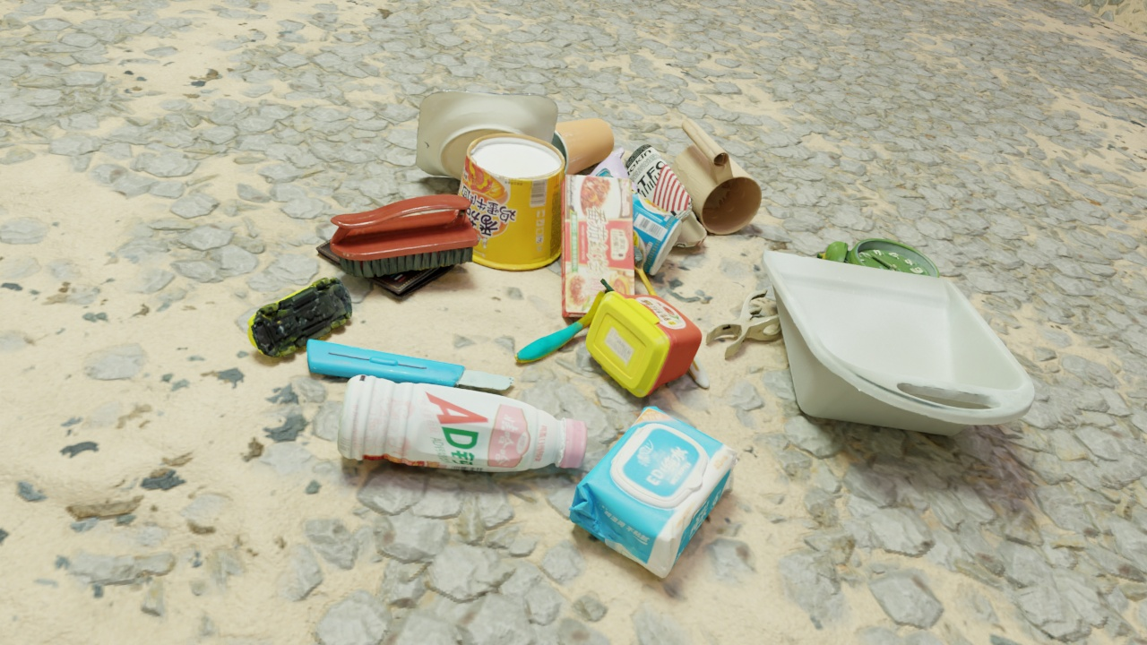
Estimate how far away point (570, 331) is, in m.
0.80
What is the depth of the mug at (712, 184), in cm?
104.6
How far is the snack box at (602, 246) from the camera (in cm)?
87.3
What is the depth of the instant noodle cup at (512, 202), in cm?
93.0
